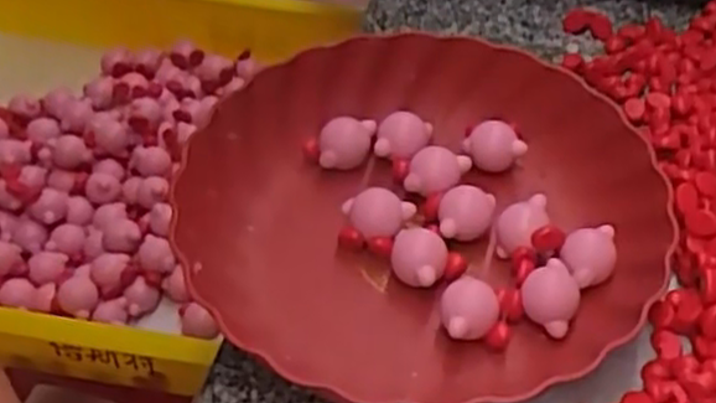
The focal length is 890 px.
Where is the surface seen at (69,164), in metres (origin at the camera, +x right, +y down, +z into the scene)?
(-0.258, -0.033, 0.826)

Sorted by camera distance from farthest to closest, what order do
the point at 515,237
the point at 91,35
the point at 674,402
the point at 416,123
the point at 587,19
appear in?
the point at 91,35 → the point at 587,19 → the point at 416,123 → the point at 515,237 → the point at 674,402

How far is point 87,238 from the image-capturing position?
766 mm

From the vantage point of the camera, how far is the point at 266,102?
509mm

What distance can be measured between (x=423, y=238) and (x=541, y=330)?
7.5cm

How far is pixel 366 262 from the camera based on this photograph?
471mm

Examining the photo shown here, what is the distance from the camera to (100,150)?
0.838 metres

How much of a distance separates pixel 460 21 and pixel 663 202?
218 mm

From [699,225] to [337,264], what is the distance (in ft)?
0.624

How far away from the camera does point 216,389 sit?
42.6cm

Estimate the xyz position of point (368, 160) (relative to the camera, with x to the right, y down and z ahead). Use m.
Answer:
(0.006, -0.023, 0.514)

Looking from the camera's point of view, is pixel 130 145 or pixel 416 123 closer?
pixel 416 123

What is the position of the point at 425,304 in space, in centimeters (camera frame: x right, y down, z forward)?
(3.5, 5.2, 45.4)

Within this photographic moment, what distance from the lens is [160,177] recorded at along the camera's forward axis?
792 mm

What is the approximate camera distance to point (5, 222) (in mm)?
786

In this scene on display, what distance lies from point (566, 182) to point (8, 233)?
0.505 m

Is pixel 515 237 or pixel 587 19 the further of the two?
pixel 587 19

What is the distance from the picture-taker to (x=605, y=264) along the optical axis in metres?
0.454

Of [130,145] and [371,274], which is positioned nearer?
[371,274]

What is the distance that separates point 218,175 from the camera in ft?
1.569

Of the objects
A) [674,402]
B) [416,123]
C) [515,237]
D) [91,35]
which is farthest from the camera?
[91,35]

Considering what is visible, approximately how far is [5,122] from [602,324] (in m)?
0.632

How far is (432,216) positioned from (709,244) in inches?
5.70
